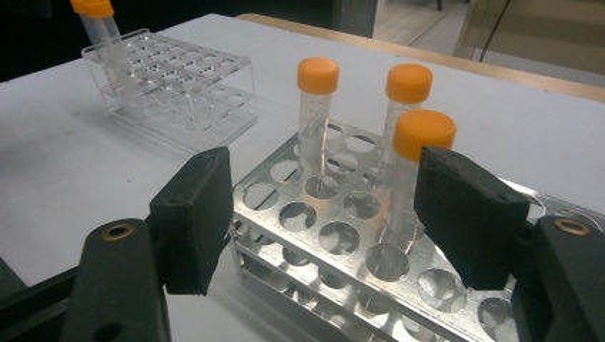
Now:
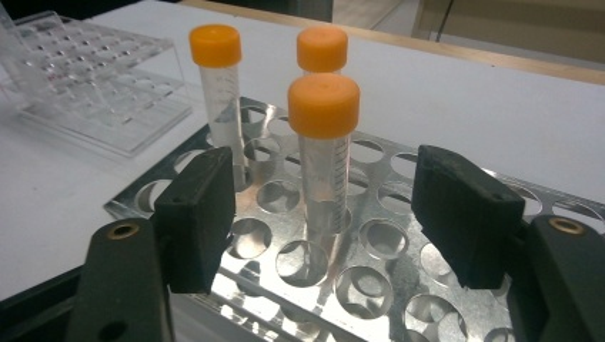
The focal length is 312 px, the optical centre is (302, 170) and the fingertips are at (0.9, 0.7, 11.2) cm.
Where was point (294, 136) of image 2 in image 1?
[376, 154]
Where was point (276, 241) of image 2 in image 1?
[363, 242]
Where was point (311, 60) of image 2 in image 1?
[401, 93]
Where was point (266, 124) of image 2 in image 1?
[343, 141]
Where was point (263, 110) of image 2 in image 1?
[339, 128]
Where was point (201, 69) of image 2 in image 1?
[302, 93]
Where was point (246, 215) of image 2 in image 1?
[336, 220]
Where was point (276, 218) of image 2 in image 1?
[362, 223]
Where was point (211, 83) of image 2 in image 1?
[304, 104]
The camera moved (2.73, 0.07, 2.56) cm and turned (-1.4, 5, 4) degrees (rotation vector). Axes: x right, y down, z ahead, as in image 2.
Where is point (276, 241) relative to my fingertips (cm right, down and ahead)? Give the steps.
In image 1: (363, 242)
Lens distortion: small
Without the rotation = (363, 242) rotated by (1.4, -5, -4) degrees = (339, 230)
Disparity in x = 339 - 276 = 63 px
Pixels from centre = 339 - 302 = 37 px
Depth = (focal length · move right - pixels from centre · move ahead) / disparity = (312 · 2.73 - 37 · 2.56) / 63 = (851.76 - 94.72) / 63 = 757.04 / 63 = 12.0 cm
Right of the camera = (x - centre x) · depth / focal length = (276 - 302) · 12.0 / 312 = -1.0 cm
Down from the camera = (y - centre y) · depth / focal length = (241 - 170) · 12.0 / 312 = 2.7 cm
Offset = (right, down, depth) - fingertips = (-1.0, 2.7, 12.0) - (0.9, 0.7, 11.2) = (-1.9, 2.0, 0.8) cm
Between the fingers? no
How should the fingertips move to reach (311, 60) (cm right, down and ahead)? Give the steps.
In image 1: (401, 93)
Lens distortion: small
Without the rotation = (401, 93) rotated by (1.4, -5, -4) degrees = (367, 81)
Disparity in x = 367 - 311 = 56 px
Pixels from centre = 367 - 302 = 65 px
Depth = (focal length · move right - pixels from centre · move ahead) / disparity = (312 · 2.73 - 65 · 2.56) / 56 = (851.76 - 166.4) / 56 = 685.36 / 56 = 12.2 cm
Right of the camera = (x - centre x) · depth / focal length = (311 - 302) · 12.2 / 312 = 0.4 cm
Down from the camera = (y - centre y) · depth / focal length = (60 - 170) · 12.2 / 312 = -4.3 cm
Offset = (right, down, depth) - fingertips = (0.4, -4.3, 12.2) - (0.9, 0.7, 11.2) = (-0.5, -5.0, 1.0) cm
Between the fingers? no
